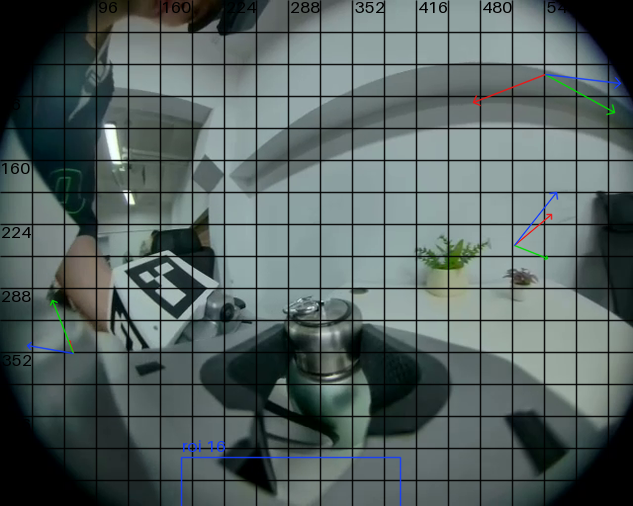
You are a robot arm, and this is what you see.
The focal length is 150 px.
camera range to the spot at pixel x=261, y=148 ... 0.66m
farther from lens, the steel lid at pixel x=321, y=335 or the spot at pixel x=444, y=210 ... the spot at pixel x=444, y=210
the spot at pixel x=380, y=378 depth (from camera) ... 0.07m
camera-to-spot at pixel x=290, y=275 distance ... 0.83m
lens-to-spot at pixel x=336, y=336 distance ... 0.09m
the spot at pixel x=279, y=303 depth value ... 0.92m
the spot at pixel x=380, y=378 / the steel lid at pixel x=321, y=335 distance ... 0.05m
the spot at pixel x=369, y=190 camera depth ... 0.54m
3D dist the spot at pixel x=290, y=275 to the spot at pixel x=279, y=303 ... 0.24m
